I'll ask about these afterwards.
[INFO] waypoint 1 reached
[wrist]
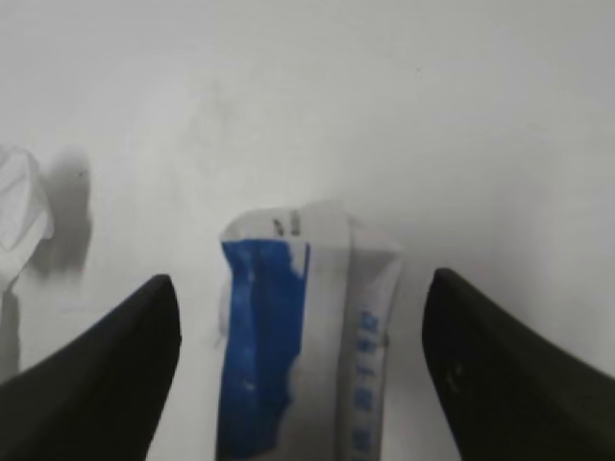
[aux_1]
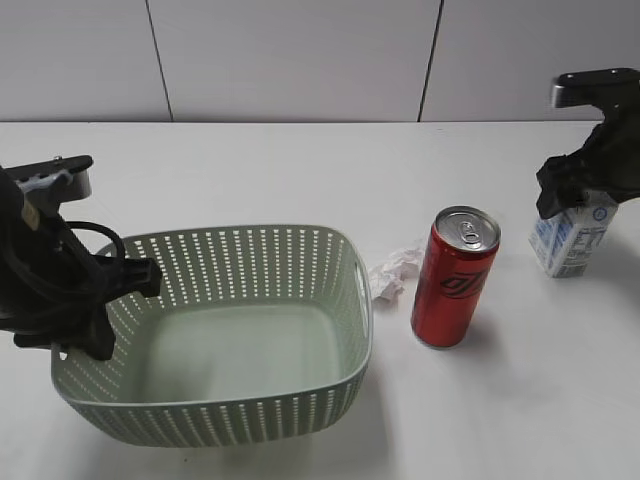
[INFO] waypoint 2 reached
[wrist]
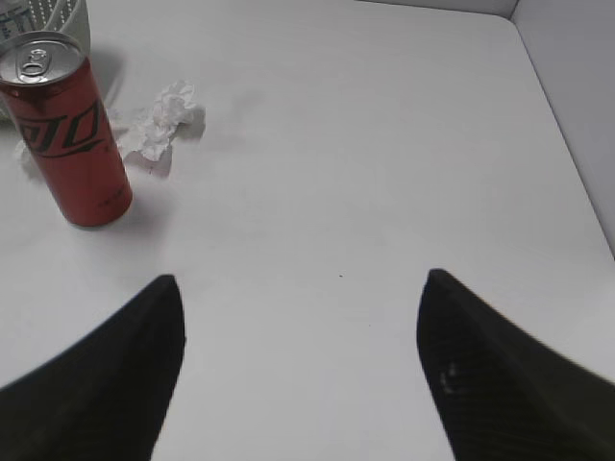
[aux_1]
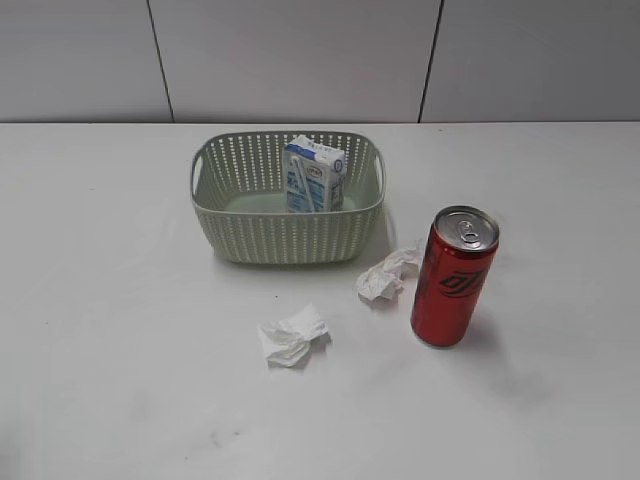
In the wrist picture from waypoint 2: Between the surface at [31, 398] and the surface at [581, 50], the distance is 562 mm.
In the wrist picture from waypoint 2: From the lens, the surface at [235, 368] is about 310 mm away.
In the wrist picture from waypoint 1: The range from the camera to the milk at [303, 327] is 81 mm.
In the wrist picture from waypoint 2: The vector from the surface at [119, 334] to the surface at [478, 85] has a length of 533 mm.
